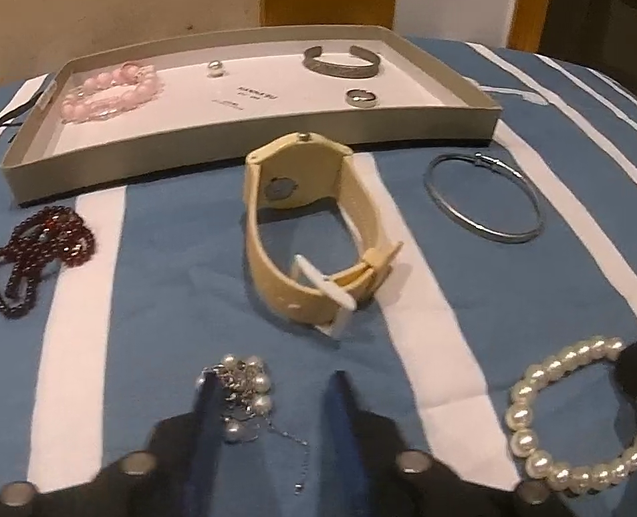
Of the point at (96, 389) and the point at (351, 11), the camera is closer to the point at (96, 389).
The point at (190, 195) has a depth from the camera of 7.7 inches.
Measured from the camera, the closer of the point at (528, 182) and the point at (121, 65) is the point at (528, 182).
